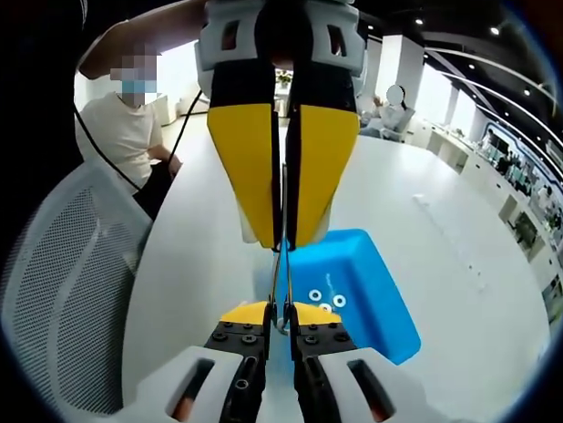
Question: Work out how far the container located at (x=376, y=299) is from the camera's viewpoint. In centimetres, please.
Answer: 19.0 centimetres

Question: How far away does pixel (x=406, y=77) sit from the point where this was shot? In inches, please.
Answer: 101.2 inches

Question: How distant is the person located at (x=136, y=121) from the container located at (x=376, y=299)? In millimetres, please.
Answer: 938 millimetres

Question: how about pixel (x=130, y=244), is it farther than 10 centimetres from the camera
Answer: yes

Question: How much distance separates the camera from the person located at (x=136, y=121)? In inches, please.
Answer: 22.3 inches

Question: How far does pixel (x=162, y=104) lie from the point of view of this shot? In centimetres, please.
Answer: 283.4 centimetres

